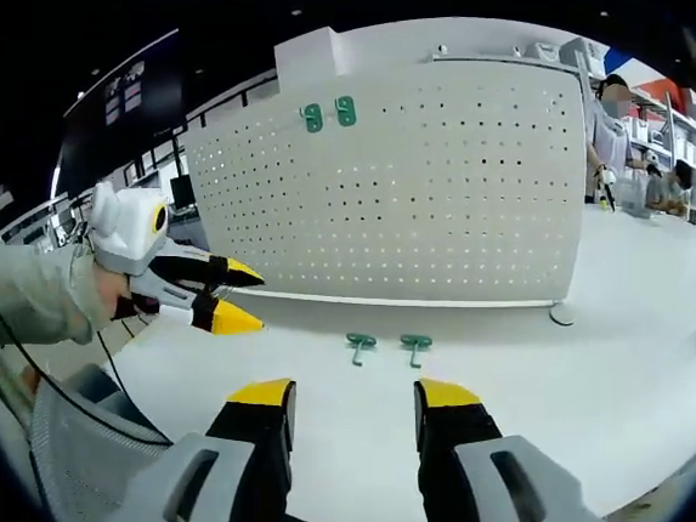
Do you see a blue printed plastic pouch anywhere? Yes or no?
no

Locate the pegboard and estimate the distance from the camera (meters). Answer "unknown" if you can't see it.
(433,194), 0.33 m

